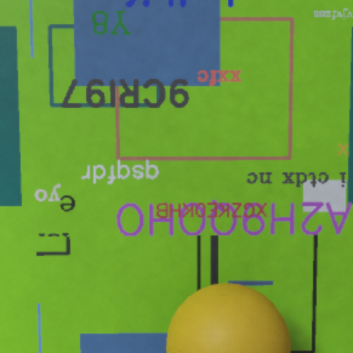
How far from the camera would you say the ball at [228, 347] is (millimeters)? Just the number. 177
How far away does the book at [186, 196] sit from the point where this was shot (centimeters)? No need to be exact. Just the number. 22
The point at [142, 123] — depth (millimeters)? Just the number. 213
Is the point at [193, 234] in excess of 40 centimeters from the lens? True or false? false
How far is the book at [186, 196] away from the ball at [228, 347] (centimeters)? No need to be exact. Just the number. 6
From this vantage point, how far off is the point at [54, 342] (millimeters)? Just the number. 218
